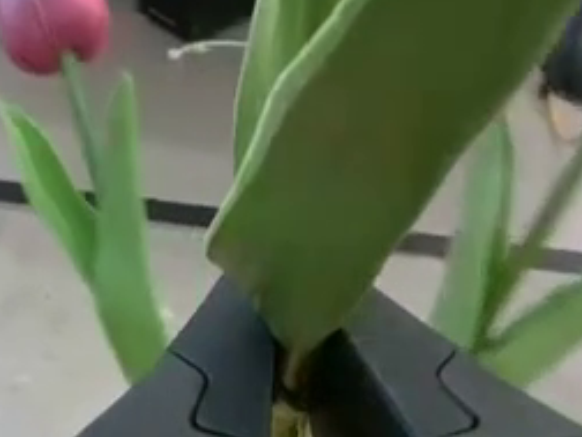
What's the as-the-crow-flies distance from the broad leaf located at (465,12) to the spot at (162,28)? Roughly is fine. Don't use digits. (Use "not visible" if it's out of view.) two hundred twenty-six centimetres
